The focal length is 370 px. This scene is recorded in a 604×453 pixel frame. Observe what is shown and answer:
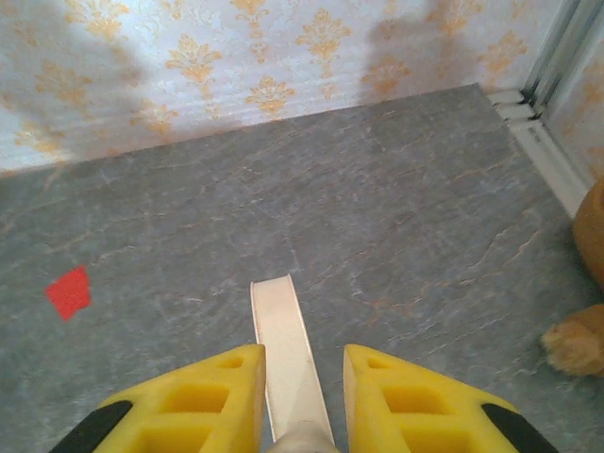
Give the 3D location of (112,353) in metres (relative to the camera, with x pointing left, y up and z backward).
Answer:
(0.173, -0.116, -0.327)

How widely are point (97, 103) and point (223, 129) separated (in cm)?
14.3

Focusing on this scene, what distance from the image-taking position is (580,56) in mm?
413

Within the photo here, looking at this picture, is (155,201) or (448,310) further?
(155,201)

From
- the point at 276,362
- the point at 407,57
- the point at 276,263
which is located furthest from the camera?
the point at 407,57

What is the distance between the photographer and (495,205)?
37.1 cm

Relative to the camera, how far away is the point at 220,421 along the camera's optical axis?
5.9 cm

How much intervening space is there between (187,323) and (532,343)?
0.29 metres

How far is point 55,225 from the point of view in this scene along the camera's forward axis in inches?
16.34

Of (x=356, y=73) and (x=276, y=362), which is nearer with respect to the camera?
(x=276, y=362)

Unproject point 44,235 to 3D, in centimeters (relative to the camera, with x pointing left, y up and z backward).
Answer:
(29.1, -1.3, -40.8)

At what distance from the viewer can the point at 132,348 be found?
32.8cm

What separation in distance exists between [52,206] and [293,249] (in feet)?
0.97

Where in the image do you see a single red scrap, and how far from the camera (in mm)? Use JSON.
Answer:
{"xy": [68, 291], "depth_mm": 366}

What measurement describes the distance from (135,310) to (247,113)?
0.26 metres

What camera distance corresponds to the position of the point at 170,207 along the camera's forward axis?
41.2cm

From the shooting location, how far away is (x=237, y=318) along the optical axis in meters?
0.33

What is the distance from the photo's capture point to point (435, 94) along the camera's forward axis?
1.538 ft
